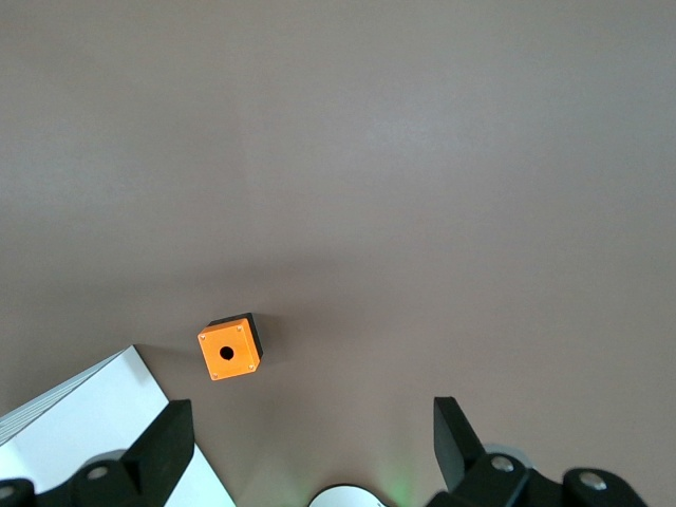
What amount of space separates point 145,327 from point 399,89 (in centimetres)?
56.0

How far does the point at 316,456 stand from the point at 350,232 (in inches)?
15.80

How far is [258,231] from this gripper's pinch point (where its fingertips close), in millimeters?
510

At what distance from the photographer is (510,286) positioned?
0.659 m

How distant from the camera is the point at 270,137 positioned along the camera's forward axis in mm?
625

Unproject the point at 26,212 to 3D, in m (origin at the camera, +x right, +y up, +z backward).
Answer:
(-0.503, 0.068, -0.650)

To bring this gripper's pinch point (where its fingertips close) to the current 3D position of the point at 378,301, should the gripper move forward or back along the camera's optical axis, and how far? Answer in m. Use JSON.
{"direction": "forward", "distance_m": 0.503}

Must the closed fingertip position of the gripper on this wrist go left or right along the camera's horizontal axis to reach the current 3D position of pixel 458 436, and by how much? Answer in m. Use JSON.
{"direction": "right", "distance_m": 0.046}

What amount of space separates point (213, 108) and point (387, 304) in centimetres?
40.9

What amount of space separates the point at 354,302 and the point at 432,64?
0.383m

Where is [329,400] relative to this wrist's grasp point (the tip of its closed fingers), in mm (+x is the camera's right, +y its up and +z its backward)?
(-9, -190, -534)

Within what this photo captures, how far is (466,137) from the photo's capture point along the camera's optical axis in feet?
2.035

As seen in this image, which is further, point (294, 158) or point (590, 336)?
point (590, 336)

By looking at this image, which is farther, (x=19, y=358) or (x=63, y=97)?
(x=19, y=358)

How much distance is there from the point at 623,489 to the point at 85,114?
2.463ft

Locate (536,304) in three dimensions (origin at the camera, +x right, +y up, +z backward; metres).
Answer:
(0.319, -0.081, -0.663)

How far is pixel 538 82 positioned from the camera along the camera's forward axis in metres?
0.604

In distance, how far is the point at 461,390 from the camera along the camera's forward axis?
0.691m

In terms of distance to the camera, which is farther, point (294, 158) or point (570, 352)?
point (570, 352)

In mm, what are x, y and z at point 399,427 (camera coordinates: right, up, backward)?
(103, -298, -705)

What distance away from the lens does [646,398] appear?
2.259 ft

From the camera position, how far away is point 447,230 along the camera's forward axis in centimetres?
64.5

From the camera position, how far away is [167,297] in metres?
0.670

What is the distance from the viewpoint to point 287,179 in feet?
2.083

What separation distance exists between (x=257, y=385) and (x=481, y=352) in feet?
1.251
